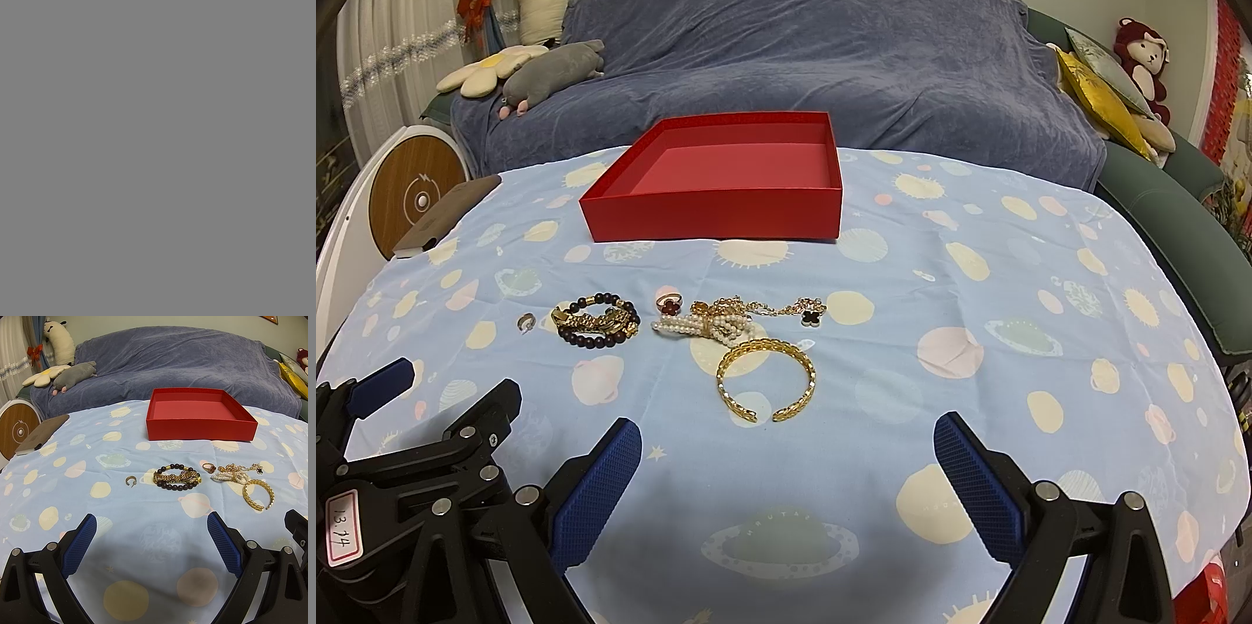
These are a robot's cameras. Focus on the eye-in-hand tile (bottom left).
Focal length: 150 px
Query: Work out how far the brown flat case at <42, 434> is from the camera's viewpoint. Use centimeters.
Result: 37.5 centimeters.
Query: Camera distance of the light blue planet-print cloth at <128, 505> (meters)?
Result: 0.198 meters.
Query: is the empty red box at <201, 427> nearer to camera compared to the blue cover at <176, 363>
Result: Yes.
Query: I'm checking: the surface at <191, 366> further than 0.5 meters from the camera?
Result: Yes.
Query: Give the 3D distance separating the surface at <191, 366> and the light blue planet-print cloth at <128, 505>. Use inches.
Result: 47.2 inches.
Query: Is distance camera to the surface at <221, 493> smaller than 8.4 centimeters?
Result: No.
